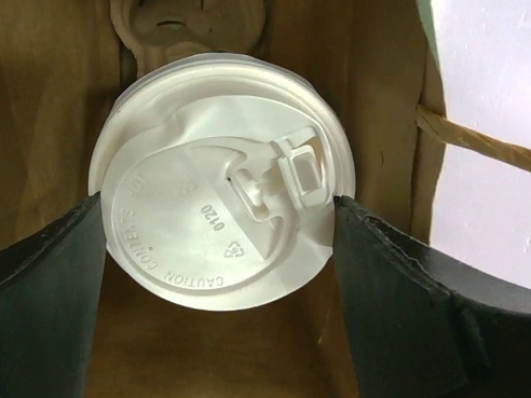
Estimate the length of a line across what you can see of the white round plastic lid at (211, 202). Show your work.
Physical size ≈ 8.4 cm
Edge pixels: (175, 302), (264, 63)
Size in the image = √((264 - 175)² + (302 - 63)²) = 255 px
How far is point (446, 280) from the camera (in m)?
0.08
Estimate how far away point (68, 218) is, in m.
0.12
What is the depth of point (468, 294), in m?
0.07
